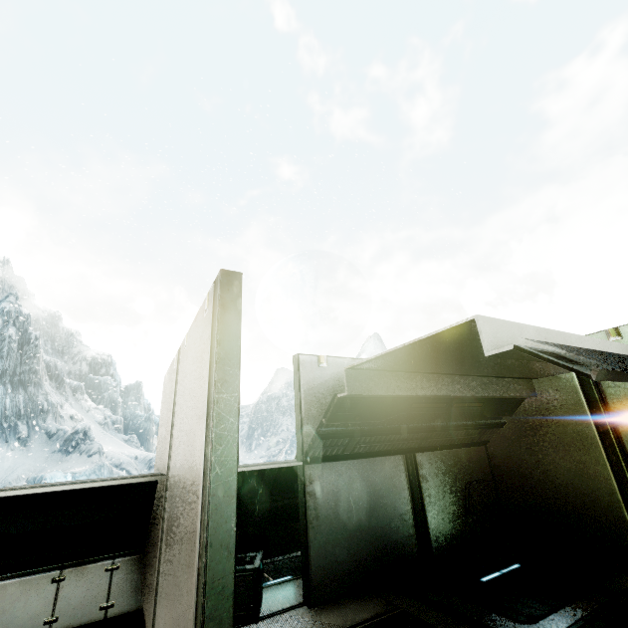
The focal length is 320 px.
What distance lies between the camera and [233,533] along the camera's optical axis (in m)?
1.62

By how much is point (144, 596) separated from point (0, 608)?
1499mm

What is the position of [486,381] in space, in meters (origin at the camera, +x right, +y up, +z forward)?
(2.32, -0.92, 4.29)

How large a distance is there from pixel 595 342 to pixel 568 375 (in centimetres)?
211

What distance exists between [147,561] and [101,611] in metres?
0.86

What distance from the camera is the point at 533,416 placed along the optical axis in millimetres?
4771

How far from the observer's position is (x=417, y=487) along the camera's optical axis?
14.4ft

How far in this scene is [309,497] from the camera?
365 centimetres

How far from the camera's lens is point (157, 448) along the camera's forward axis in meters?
4.44

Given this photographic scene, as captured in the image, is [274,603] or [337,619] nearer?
[337,619]

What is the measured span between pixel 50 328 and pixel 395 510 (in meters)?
53.0

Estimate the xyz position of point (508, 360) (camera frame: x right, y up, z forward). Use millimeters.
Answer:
(2067, -506, 3388)

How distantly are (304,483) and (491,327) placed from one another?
278cm

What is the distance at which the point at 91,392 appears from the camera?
128 feet

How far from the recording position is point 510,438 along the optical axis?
16.5 ft

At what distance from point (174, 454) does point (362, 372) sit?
76.9 inches

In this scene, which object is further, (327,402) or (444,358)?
(327,402)

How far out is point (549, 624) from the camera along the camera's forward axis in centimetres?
273

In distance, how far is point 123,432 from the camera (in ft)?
127

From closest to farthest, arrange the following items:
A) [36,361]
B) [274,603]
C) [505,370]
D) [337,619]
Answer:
1. [337,619]
2. [274,603]
3. [505,370]
4. [36,361]

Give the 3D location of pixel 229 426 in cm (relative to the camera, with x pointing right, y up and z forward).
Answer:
(-48, -64, 180)

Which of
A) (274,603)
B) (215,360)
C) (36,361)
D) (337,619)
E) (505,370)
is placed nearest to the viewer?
(215,360)

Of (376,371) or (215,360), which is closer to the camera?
(215,360)
